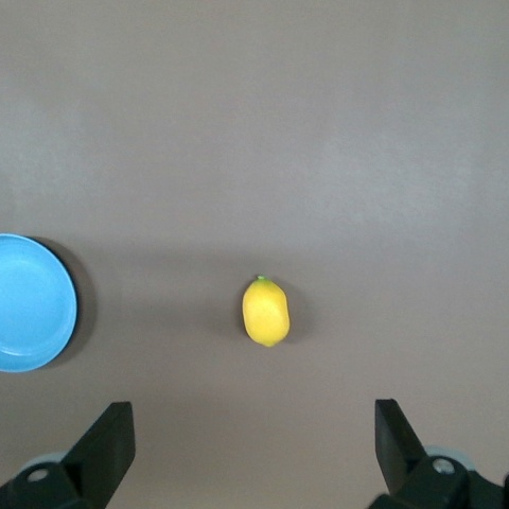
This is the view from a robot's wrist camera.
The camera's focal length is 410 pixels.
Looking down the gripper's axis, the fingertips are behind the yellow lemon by 34.9 cm.
